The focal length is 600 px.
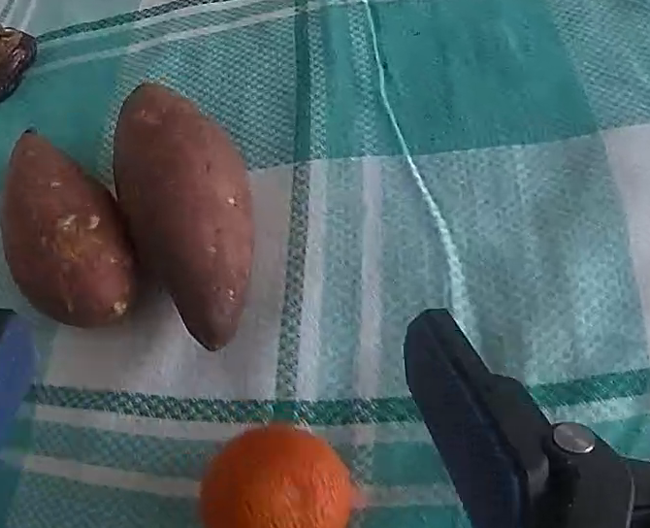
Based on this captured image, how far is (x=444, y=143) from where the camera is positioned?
18.3cm

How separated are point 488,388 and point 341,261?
0.086 meters

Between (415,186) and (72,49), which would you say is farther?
(72,49)

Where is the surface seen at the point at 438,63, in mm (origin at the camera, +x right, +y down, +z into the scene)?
(41, -68, 197)

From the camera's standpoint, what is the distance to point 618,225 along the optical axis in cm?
15.7

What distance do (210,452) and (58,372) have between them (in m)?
0.059

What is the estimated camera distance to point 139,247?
0.164 m

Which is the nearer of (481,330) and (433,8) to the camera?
(481,330)

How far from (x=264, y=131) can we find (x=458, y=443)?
0.449 feet

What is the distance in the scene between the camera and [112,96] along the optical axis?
0.224m

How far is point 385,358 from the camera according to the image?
15.6 centimetres

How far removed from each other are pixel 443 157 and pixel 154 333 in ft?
0.336

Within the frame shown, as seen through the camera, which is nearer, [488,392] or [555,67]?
[488,392]

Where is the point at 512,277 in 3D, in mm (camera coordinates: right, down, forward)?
(52, 5, 159)

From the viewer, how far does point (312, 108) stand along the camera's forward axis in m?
0.198

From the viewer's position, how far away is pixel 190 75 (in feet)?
0.718

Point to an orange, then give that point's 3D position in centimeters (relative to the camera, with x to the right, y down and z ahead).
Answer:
(275, 496), at (-0.9, 5.0, 12.2)

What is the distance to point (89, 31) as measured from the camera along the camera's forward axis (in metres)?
0.250
